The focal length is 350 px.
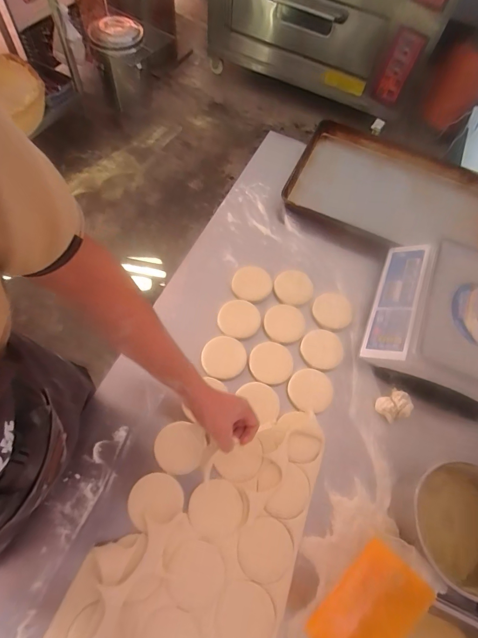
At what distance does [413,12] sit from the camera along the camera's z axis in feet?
6.834

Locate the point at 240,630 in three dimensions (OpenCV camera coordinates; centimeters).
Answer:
(0.2, 49.8, 55.4)

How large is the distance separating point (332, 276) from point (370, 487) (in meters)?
0.512

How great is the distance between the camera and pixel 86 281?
0.448 m

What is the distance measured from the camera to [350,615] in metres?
0.502

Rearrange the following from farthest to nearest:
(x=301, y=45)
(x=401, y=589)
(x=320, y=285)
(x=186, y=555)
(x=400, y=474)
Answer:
(x=301, y=45) > (x=320, y=285) > (x=400, y=474) > (x=186, y=555) > (x=401, y=589)

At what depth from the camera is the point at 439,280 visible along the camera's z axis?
80.2cm

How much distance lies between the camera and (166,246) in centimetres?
207.6

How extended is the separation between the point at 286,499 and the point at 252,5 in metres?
2.823

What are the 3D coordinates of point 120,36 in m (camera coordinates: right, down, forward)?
(-0.747, -1.770, 2.175)

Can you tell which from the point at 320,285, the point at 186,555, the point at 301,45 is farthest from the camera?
the point at 301,45

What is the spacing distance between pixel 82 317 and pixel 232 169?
1973mm

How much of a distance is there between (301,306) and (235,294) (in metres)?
0.162

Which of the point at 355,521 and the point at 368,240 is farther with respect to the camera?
the point at 368,240

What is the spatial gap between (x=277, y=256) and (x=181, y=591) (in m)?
0.725

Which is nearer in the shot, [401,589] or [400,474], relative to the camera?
[401,589]

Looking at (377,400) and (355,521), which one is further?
(377,400)

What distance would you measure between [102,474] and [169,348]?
0.328 m

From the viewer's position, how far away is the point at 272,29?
2234 mm

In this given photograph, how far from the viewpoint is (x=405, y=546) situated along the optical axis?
22.93 inches

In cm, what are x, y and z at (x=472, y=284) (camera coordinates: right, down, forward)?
(52.6, -7.7, 78.0)

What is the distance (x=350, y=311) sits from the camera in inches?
32.95

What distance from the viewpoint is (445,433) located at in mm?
762
